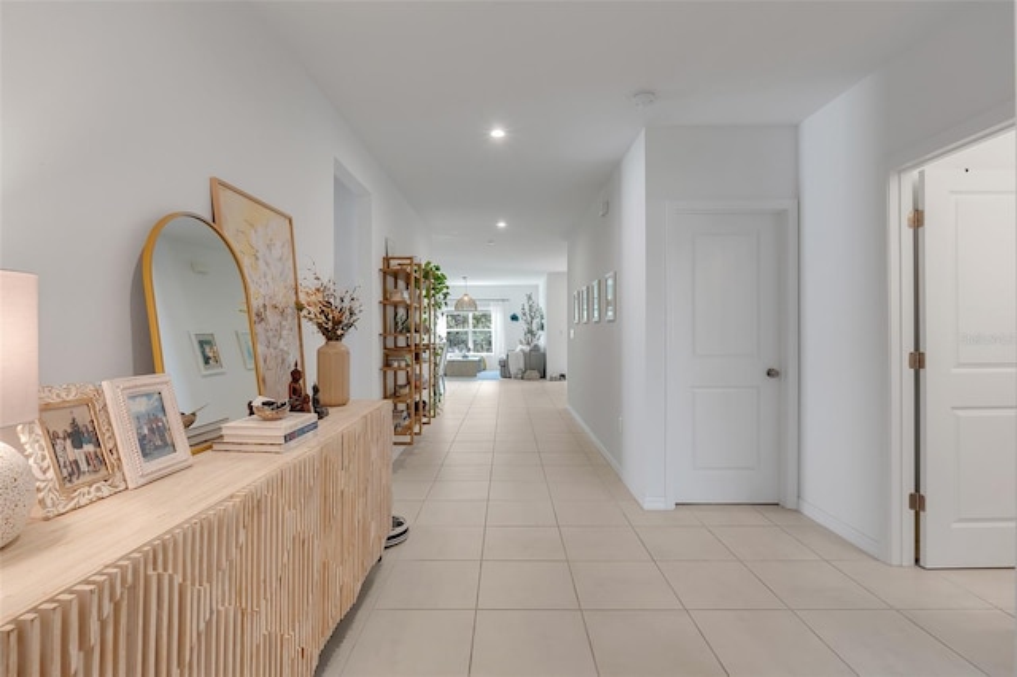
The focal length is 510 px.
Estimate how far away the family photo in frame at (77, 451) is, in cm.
113.0
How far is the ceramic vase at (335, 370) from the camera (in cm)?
254.9
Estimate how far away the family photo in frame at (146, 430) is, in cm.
131.7
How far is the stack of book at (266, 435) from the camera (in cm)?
164.5
